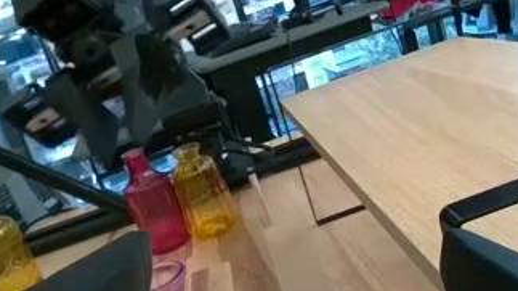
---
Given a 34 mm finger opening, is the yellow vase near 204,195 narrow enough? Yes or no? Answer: no
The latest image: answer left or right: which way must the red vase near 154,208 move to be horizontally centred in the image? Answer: right
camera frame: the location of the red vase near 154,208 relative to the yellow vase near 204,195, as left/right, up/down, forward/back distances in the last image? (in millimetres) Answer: left 62 mm / down 16 mm / forward 10 mm
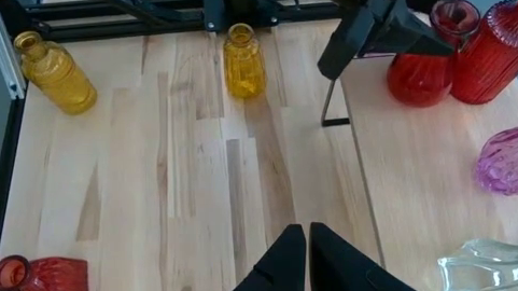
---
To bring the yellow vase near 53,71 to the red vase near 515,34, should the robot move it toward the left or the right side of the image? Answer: right
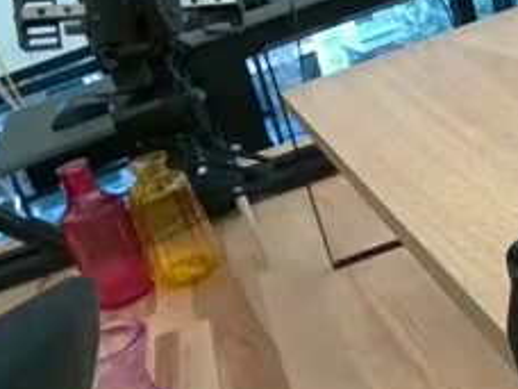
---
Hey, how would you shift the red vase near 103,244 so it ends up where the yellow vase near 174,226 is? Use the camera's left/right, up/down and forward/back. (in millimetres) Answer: right 63 mm / up 17 mm / back 12 mm
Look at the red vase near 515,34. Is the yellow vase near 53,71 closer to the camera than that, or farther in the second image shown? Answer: farther
